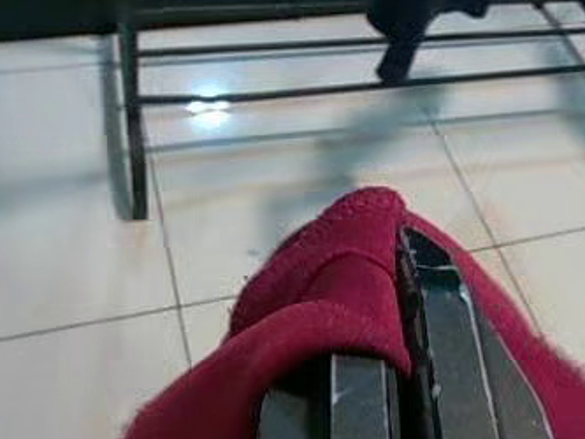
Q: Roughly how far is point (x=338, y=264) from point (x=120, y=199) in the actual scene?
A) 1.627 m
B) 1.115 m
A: B)
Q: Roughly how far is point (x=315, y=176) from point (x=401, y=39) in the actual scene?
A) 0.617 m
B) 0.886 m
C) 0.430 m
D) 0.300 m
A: D)
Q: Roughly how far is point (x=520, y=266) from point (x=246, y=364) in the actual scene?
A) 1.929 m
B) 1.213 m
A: B)
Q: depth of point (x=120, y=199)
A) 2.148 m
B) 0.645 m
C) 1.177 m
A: C)
